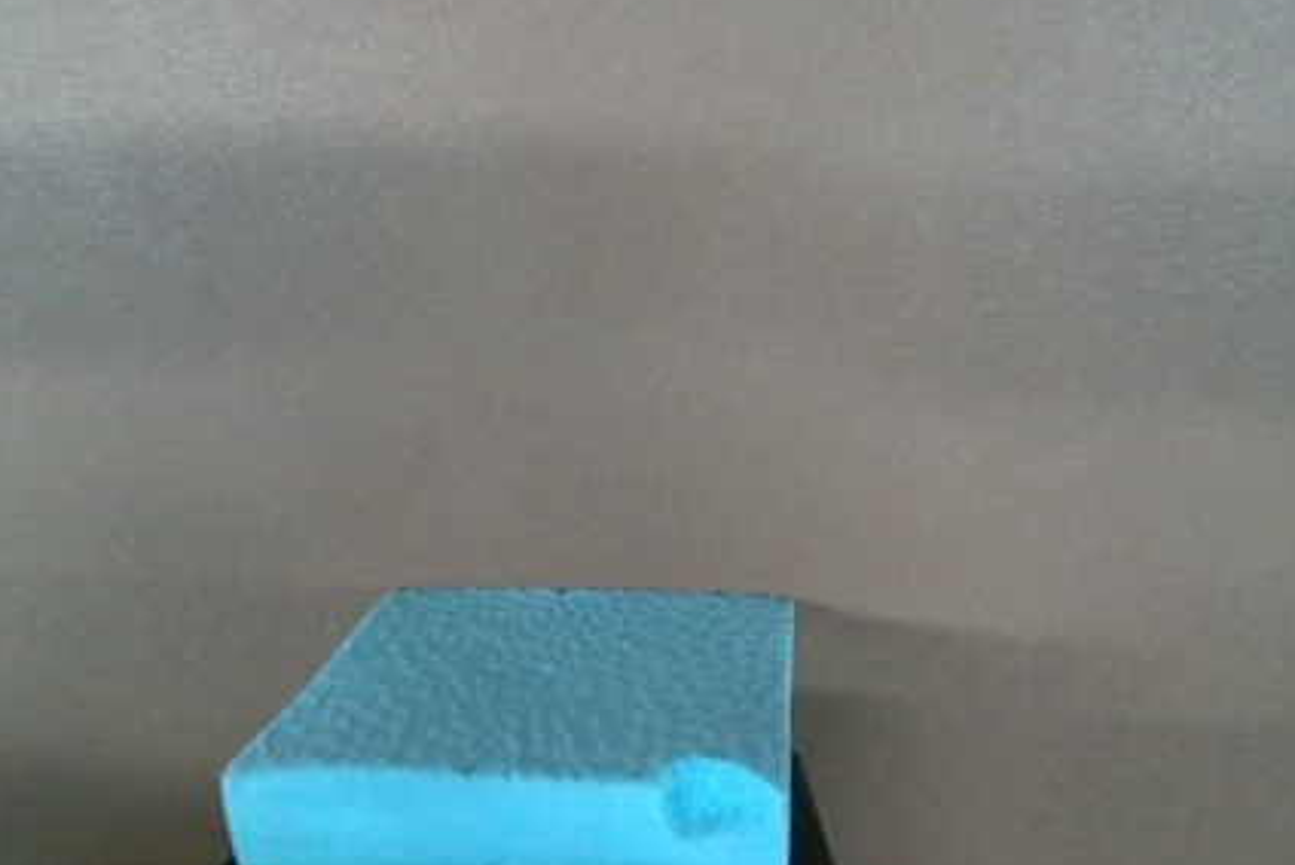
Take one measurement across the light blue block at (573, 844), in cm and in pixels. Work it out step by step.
Physical span ≈ 5.5 cm
Edges: (232, 840), (785, 848)
Span in the image = sqrt((785 - 232)^2 + (848 - 840)^2) = 553 px
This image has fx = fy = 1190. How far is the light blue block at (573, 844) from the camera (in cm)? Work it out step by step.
Depth = focal length * physical span / span in the image = 1190 * 5.5 / 553 = 11.8 cm
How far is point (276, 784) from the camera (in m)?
0.12
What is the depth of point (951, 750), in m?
0.17
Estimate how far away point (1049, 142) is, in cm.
15.2
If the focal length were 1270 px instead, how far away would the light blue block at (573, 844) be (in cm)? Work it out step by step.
Depth = focal length * physical span / span in the image = 1270 * 5.5 / 553 = 12.6 cm
